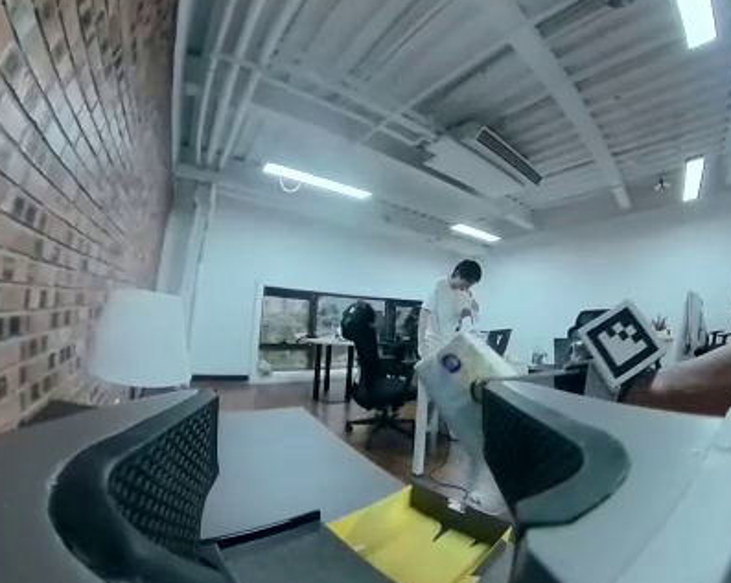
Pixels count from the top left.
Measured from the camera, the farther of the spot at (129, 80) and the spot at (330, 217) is the spot at (330, 217).
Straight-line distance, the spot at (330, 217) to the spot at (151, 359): 3.38 m.
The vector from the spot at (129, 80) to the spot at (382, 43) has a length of 1.69 m.
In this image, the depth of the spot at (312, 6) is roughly 1.20 m.
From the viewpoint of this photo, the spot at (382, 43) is 1.50 m away.
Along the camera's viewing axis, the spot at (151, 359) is 0.41 m out.
